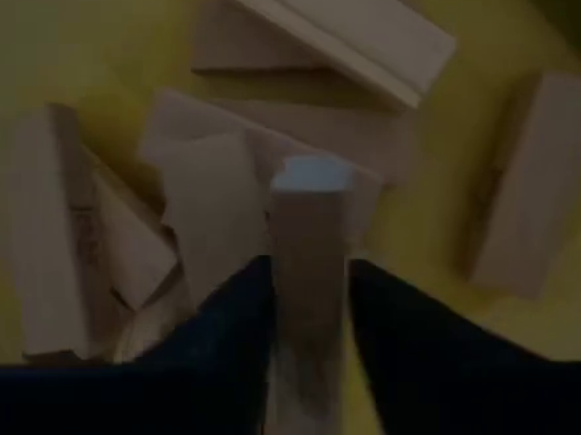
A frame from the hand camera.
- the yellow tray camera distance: 16.3 cm
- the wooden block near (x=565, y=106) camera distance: 14.0 cm
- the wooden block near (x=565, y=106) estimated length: 7.5 cm
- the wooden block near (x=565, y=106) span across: 2.6 cm
